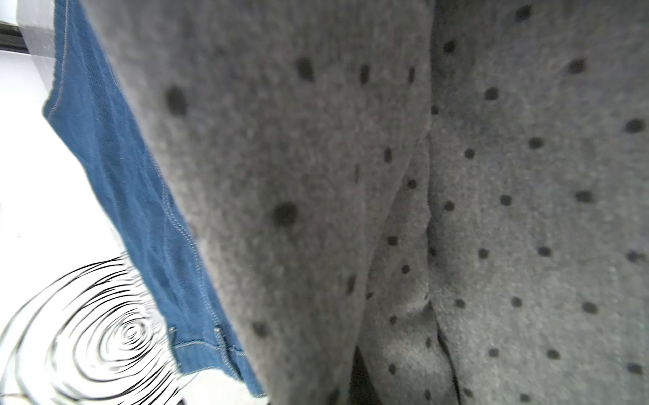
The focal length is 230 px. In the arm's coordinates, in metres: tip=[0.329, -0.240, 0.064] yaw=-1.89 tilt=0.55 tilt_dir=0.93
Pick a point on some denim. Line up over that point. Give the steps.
Denim: pixel (86, 111)
Going straight down, the gripper lands at: (363, 270)
Error right in the picture ≈ -0.366 m
Error up in the picture ≈ 0.096 m
Picture right, in the arm's axes = (cos(yaw), sin(yaw)) = (cos(-1.89), sin(-1.89)) = (-0.314, -0.949)
Picture up, in the arm's axes = (-sin(yaw), cos(yaw)) = (0.949, -0.314)
Move = error right × picture right + error up × picture up = -0.366 × (-0.314, -0.949) + 0.096 × (0.949, -0.314) = (0.206, 0.317) m
New position = tip + move = (0.329, -0.240) + (0.206, 0.317) = (0.535, 0.077) m
Distance to move = √(0.206² + 0.317²) = 0.378 m
Lined up before the move (within 0.02 m)? 0.378 ≥ 0.02, so no
